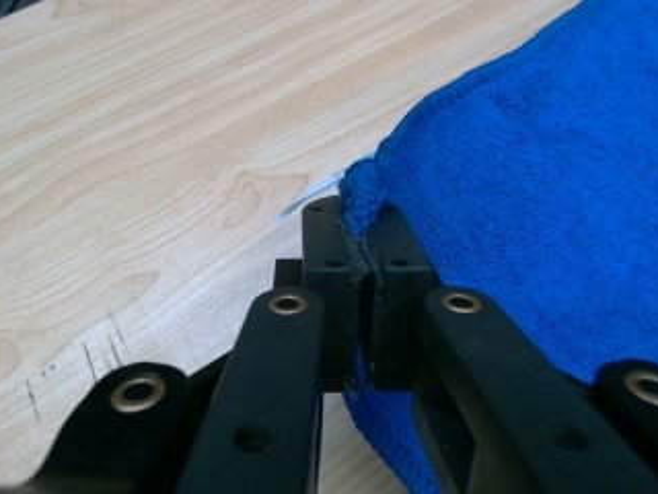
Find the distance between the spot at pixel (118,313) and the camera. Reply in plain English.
Relative to the camera, the spot at pixel (118,313) sits at a depth of 0.152 m.
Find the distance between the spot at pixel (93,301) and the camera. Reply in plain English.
Relative to the camera, the spot at pixel (93,301) sits at a depth of 0.154 m.
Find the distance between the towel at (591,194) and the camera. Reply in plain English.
Relative to the camera, the towel at (591,194) sits at a depth of 0.162 m.
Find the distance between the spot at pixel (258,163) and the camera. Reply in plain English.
Relative to the camera, the spot at pixel (258,163) sits at a depth of 0.178 m.
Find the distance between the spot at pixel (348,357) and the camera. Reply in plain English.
Relative to the camera, the spot at pixel (348,357) sits at a depth of 0.089 m.
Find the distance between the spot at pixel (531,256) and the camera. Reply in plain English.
Relative to the camera, the spot at pixel (531,256) sits at a depth of 0.146 m.
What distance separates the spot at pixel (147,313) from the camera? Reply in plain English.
The spot at pixel (147,313) sits 0.151 m from the camera.
